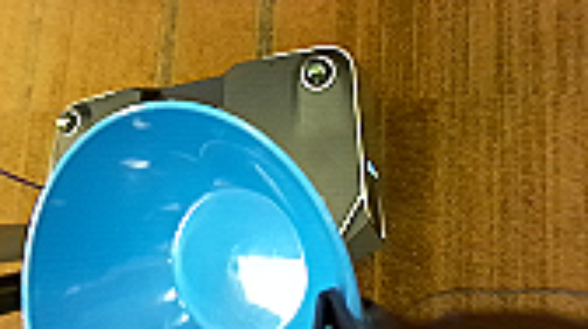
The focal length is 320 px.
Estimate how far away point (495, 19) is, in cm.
67.1
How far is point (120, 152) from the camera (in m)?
0.167
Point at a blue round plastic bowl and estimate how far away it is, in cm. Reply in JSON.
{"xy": [183, 239], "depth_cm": 19.8}
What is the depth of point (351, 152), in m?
0.439
